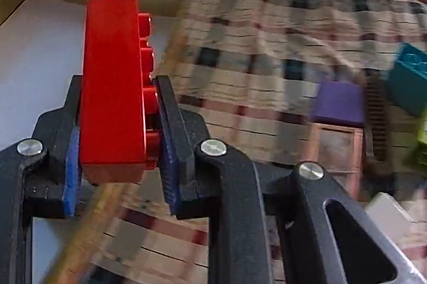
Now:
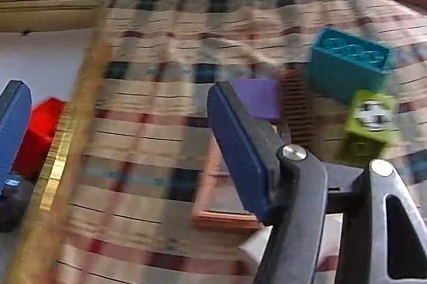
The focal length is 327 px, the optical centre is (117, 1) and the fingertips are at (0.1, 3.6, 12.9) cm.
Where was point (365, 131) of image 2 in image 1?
out of view
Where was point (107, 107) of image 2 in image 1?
[203, 96]
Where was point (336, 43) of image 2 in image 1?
[414, 59]
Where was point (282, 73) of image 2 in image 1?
[362, 79]
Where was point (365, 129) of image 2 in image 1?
out of view
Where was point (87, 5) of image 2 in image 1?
out of view
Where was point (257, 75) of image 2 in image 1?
[338, 78]
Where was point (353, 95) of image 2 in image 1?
[424, 109]
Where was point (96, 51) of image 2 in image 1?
[185, 35]
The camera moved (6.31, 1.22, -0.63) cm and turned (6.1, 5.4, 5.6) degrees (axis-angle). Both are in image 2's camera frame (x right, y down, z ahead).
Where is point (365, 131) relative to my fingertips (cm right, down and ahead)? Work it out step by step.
Match in image 1: out of view, so can't triangulate
Depth ≈ 13.9 cm
Right of the camera ≈ 14.6 cm
Down from the camera ≈ 7.7 cm
From the fingertips = (right, down, depth) − fingertips = (14.6, 7.7, 13.9) − (0.1, 3.6, 12.9) = (14.5, 4.1, 1.0) cm
Would the fingertips close on that exact spot? no
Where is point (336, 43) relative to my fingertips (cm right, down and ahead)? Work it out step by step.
Match in image 1: (414, 59)
Lens distortion: too large to triangulate
Depth ≈ 19.9 cm
Right of the camera ≈ 16.1 cm
Down from the camera ≈ 3.1 cm
From the fingertips = (right, down, depth) − fingertips = (16.1, 3.1, 19.9) − (0.1, 3.6, 12.9) = (16.0, -0.5, 7.0) cm
Would the fingertips close on that exact spot? no
